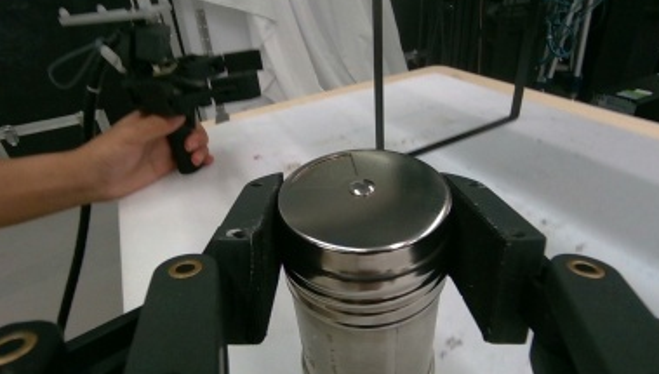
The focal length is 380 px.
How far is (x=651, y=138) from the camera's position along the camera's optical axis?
0.385 meters

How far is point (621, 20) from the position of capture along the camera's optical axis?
75.86 inches

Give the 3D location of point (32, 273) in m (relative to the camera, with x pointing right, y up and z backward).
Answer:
(-1.048, -0.307, -1.317)

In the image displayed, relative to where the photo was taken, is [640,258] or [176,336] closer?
[176,336]

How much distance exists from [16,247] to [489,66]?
220.8 centimetres

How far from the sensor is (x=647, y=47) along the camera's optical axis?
1974mm

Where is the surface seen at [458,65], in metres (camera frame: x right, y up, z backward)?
(0.470, 0.445, -1.374)

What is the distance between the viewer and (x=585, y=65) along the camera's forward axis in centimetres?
215.6

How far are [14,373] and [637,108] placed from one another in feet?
5.544

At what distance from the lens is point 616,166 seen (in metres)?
0.347

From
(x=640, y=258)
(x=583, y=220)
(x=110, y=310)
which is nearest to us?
(x=640, y=258)

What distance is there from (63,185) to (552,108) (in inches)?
21.34

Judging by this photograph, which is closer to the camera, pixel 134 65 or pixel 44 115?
pixel 134 65

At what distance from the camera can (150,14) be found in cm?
31.8

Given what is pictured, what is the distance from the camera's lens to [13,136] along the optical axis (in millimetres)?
1521

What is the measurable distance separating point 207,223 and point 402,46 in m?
1.963

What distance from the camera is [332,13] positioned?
179.1 cm

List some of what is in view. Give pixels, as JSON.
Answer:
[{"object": "cylinder", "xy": [362, 227]}]
